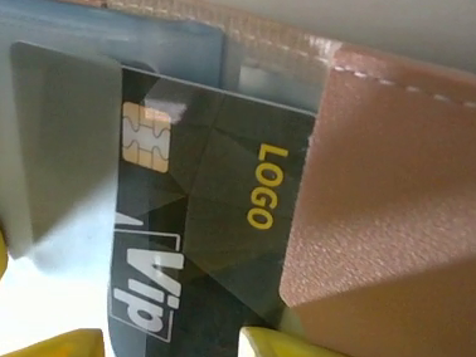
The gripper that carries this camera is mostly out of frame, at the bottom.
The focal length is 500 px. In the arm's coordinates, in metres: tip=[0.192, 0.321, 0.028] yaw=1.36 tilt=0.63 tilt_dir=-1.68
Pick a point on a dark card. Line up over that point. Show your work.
Dark card: at (194, 239)
Going straight down, the gripper lands at: (190, 334)
Gap right in the picture ≈ 0.001 m
Gap up in the picture ≈ 0.024 m
Picture right, in the arm's axes = (cos(yaw), sin(yaw)) = (cos(1.36), sin(1.36)) = (0.209, 0.978)
Picture up, in the arm's axes = (-sin(yaw), cos(yaw)) = (-0.978, 0.209)
Move = gap right × picture right + gap up × picture up = 0.001 × (0.209, 0.978) + 0.024 × (-0.978, 0.209) = (-0.023, 0.006) m
New position = tip + move = (0.192, 0.321) + (-0.023, 0.006) = (0.169, 0.327) m
Length of the move = √((-0.023)² + 0.006²) = 0.024 m
Lined up to begin with (within 0.02 m)? 0.024 ≥ 0.02, so no
